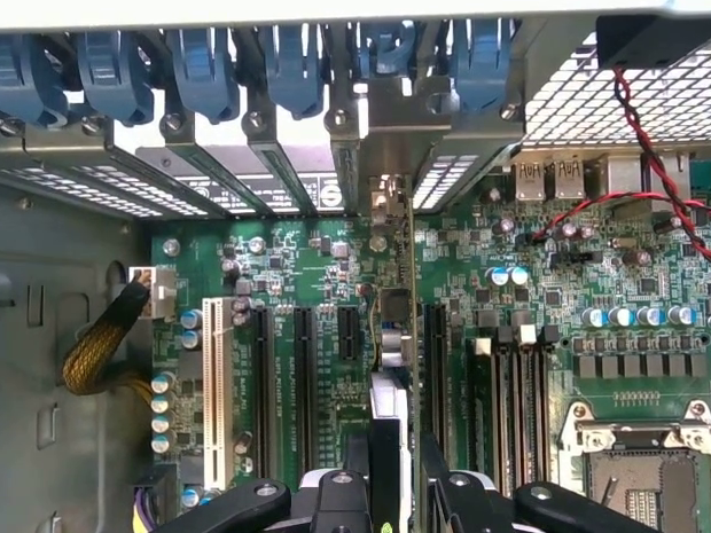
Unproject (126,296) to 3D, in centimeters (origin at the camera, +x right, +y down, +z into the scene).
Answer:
(-8.5, 1.1, 16.6)

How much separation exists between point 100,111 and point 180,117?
1.7 centimetres

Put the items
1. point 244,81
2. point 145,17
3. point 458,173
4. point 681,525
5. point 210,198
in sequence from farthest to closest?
point 681,525, point 210,198, point 458,173, point 244,81, point 145,17

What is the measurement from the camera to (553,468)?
21.1 centimetres

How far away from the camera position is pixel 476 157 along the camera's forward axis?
12.7 centimetres

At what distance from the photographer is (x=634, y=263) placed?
0.213 metres

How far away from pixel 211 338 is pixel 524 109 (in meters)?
0.159

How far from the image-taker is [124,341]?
0.199 metres

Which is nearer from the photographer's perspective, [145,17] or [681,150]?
[145,17]

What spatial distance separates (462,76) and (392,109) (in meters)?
0.018

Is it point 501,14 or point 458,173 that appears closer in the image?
point 501,14

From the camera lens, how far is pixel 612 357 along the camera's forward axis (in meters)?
0.210

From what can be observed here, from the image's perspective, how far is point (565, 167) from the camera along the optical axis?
0.203 meters

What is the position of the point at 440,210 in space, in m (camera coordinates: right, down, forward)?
(0.040, -0.027, 0.215)

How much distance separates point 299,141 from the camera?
0.113m

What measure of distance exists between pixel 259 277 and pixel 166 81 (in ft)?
0.401

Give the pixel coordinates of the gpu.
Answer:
(387,422)

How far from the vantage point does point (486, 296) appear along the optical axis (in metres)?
0.217
